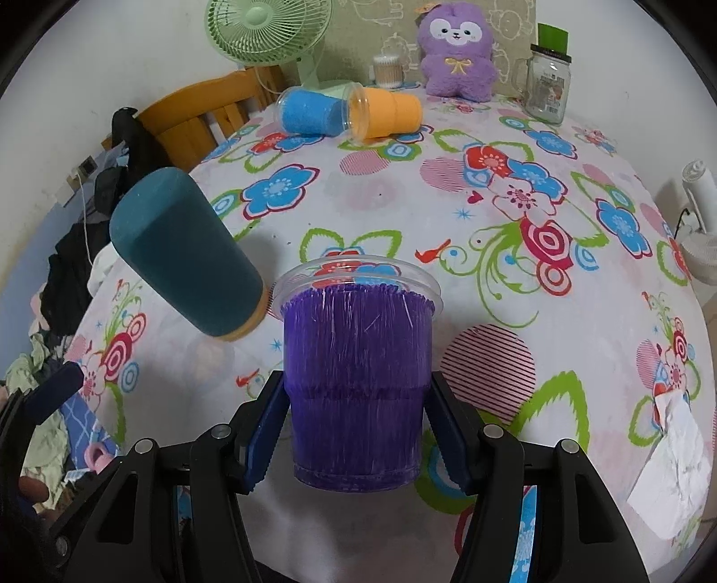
Q1. What's the 3D distance pixel [472, 439] to the purple cup located at [356, 386]?
A1. 4.1cm

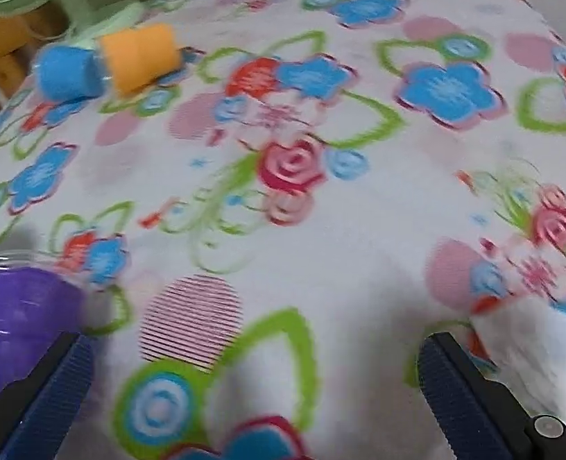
Q2. What's the 3D distance pixel [347, 381] to the purple cup located at [19, 307]?
A2. 16.3cm

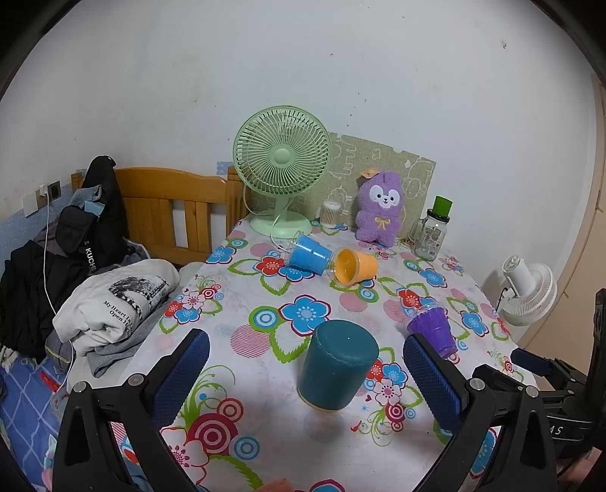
Q3. What's the 3D distance pixel [139, 365] to the blue cup located at [309, 254]?
A3. 34.9cm

